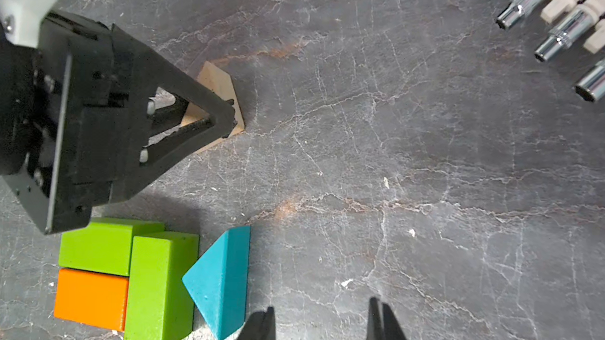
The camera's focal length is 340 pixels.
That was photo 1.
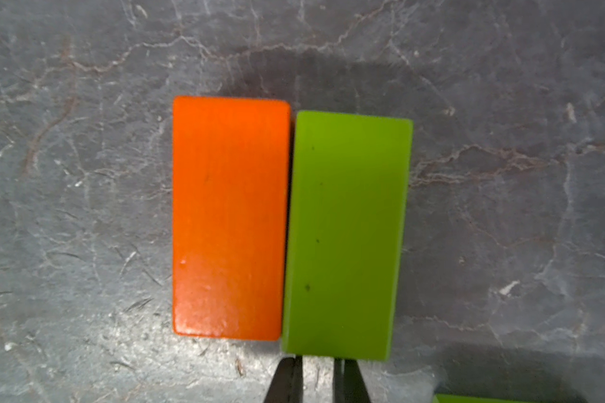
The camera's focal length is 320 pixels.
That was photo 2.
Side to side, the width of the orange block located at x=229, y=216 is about 30 mm.
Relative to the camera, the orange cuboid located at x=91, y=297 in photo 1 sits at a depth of 223 mm.
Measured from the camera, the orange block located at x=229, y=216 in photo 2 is 85 mm away.
